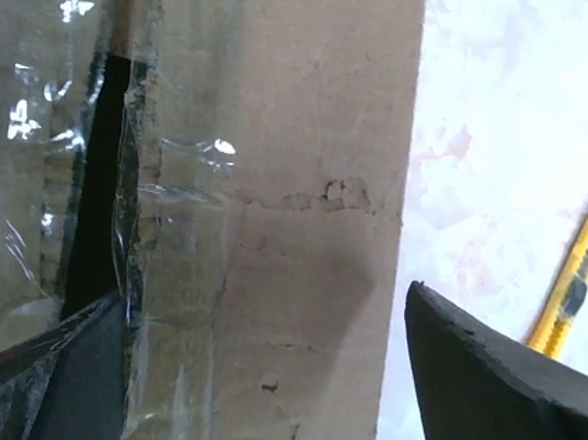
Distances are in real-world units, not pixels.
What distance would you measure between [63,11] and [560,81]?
31.5 centimetres

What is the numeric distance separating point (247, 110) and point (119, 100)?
0.107 feet

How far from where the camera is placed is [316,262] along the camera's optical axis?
157 millimetres

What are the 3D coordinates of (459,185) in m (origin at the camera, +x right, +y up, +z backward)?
(0.094, 0.020, -0.313)

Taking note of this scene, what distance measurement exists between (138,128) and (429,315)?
82mm

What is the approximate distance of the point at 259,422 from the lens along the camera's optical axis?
154 millimetres

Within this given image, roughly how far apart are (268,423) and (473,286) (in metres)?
0.206

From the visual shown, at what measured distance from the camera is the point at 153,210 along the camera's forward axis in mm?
135

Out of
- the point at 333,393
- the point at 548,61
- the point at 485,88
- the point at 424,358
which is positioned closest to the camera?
the point at 424,358

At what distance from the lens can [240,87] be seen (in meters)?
0.143

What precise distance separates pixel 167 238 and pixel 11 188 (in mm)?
37

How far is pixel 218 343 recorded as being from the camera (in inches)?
5.81

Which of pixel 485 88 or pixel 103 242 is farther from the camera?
pixel 485 88

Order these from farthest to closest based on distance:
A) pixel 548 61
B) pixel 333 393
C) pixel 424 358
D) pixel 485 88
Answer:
pixel 548 61, pixel 485 88, pixel 333 393, pixel 424 358

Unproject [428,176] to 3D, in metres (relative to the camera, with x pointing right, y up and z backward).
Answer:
(0.074, 0.024, -0.302)

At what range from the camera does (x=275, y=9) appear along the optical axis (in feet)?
0.474

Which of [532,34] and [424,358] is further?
[532,34]

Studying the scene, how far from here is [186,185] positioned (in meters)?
0.138

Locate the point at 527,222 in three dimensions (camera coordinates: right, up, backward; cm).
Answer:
(14.6, -0.1, -34.1)

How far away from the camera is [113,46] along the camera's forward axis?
0.419 feet

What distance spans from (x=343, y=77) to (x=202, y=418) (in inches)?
4.02

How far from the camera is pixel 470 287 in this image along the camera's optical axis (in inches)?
12.76

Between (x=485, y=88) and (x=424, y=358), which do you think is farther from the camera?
(x=485, y=88)
